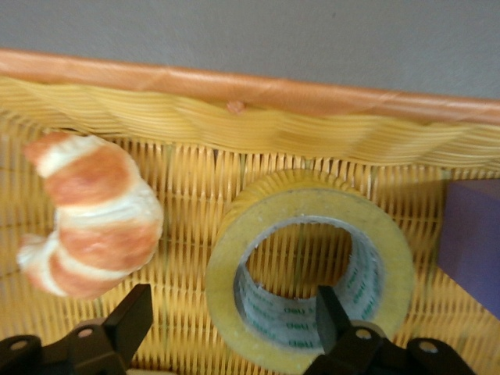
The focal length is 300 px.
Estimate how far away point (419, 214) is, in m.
0.200
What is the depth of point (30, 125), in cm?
17.7
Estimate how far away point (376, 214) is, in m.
0.150
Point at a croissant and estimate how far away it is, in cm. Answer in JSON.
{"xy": [94, 215], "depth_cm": 15.1}
